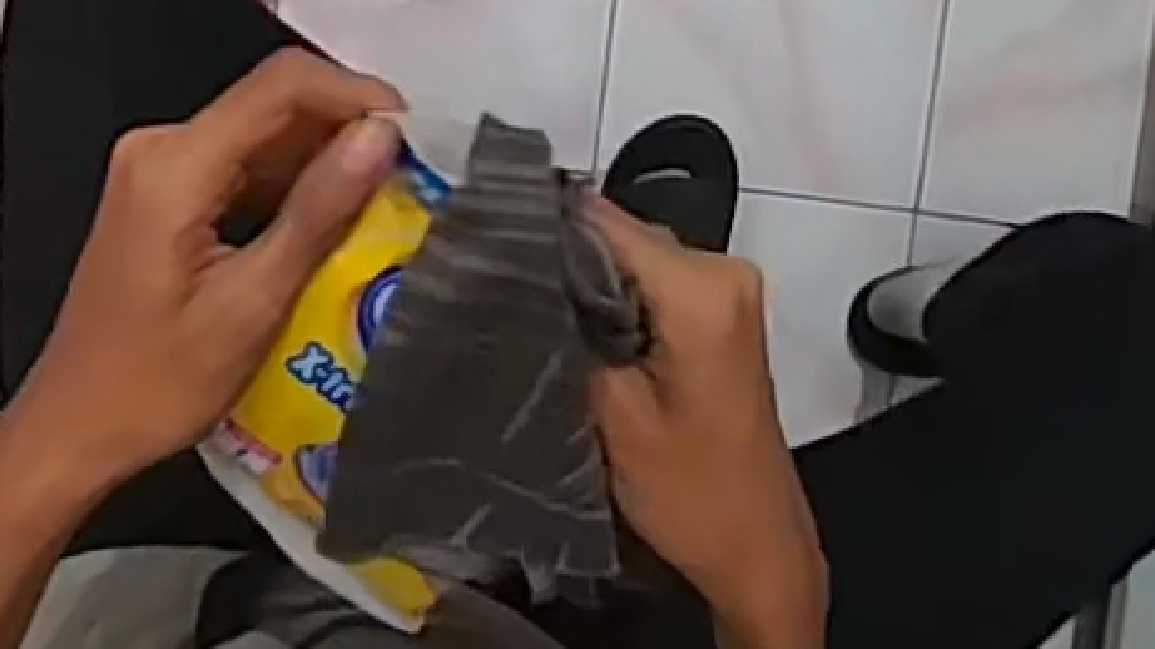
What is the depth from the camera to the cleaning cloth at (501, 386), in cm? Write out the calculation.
Opposite edges: (541, 130), (457, 580)
Physical span parallel to the image plane ≈ 14.2 cm
Span in pixels = √((541 − 457)² + (580 − 130)²) = 458 px
Focal length ≈ 1420 px
Depth = focal length × physical span / span in pixels = 1420 × 14.2 / 458 = 44.0 cm
